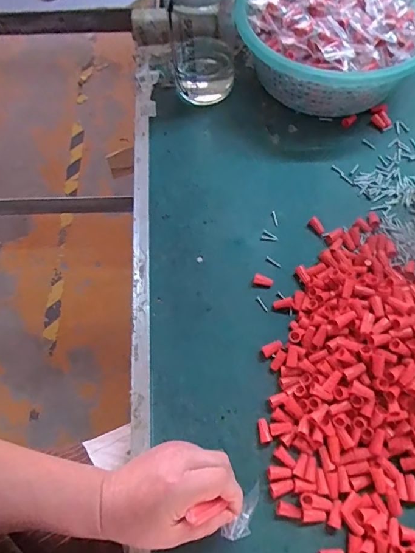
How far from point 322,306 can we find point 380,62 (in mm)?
329

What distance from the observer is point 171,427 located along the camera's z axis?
1.393 feet

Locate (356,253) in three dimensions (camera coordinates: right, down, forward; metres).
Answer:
(0.180, -0.029, 0.485)

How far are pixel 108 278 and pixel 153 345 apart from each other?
89.0 centimetres

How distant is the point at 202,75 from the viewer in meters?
0.570

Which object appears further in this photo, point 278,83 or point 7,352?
point 7,352

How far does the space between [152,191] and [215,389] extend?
0.898 ft

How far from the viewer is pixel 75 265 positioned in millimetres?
1342

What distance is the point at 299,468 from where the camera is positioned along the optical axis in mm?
399

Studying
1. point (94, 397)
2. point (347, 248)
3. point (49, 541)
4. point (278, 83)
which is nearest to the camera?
point (49, 541)

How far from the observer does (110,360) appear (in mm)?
1165

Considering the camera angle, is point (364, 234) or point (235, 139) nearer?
point (364, 234)

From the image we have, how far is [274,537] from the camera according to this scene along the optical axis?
38.4 centimetres

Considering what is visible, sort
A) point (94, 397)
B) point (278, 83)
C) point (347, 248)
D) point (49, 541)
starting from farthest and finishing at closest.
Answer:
point (94, 397), point (278, 83), point (347, 248), point (49, 541)

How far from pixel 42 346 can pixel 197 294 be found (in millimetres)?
901

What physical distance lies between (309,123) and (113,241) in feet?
2.947

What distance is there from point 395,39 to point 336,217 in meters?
0.232

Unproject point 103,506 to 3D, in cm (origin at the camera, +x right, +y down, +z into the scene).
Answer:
(-8.9, 19.8, 35.4)

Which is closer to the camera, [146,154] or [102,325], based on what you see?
[146,154]

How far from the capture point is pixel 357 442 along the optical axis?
0.401 m

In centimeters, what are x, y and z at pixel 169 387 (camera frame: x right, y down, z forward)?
(-4.2, 12.2, 44.9)

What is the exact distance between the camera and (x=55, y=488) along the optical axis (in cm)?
34.8

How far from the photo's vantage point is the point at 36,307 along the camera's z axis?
1.273m
